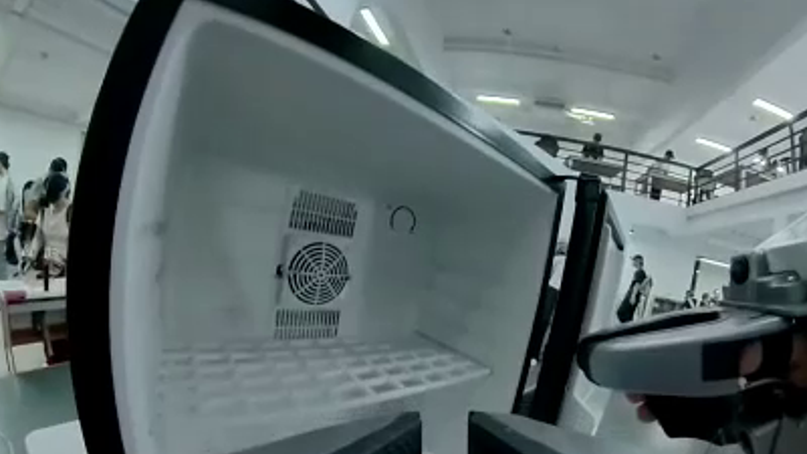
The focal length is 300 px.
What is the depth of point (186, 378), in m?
0.207
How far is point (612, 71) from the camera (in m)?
4.400
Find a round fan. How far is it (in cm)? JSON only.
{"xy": [317, 271], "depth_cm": 36.4}
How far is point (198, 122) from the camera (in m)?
0.221
